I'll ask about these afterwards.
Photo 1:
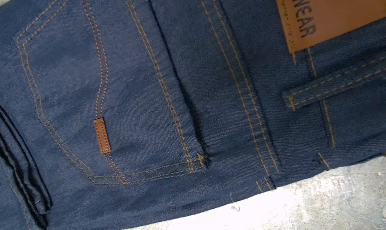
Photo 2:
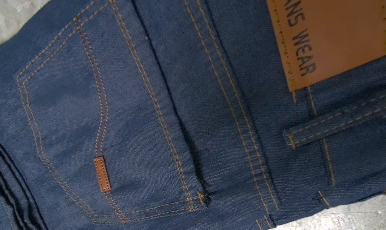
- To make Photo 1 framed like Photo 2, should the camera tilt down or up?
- up
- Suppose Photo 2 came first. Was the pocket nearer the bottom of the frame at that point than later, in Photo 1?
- yes
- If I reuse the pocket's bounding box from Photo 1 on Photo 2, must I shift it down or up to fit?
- down
